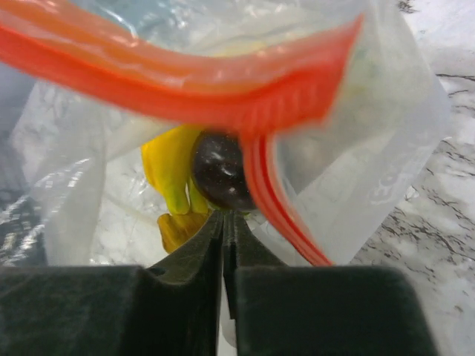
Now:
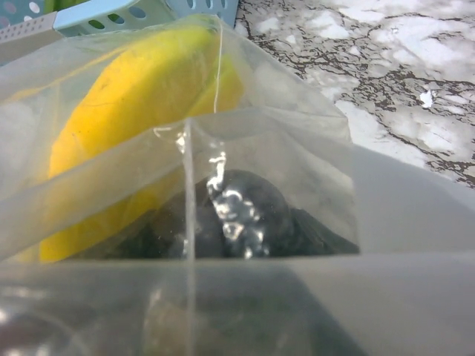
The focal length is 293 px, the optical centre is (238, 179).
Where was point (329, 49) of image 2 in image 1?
out of view
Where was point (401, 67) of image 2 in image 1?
out of view
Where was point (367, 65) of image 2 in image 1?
out of view
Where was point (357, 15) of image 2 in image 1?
out of view
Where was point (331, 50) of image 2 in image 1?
out of view
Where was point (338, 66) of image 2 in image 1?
out of view
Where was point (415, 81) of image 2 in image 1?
out of view
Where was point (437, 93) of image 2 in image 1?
out of view
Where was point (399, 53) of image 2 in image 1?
out of view
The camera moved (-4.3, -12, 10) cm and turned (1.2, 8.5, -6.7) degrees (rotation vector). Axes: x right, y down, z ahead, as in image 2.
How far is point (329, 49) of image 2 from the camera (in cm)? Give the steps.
Match in image 1: out of view, so can't triangulate
Depth ≈ 17.4 cm
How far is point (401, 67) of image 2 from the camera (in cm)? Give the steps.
Match in image 1: out of view, so can't triangulate
Depth ≈ 15.4 cm
